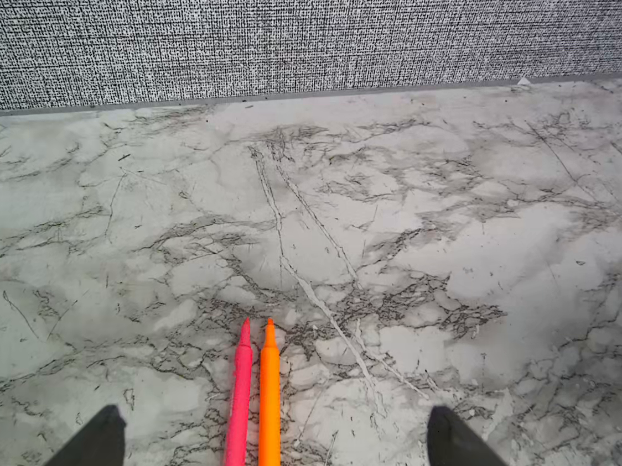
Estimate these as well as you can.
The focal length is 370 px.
Point (x=142, y=148) closer than 30cm to the lens?
no

What's the range from the camera to point (x=295, y=392) in cm?
30.9cm

In three-dimensional space, how far apart are point (x=113, y=198) and point (x=310, y=185) in cm?
21.9cm

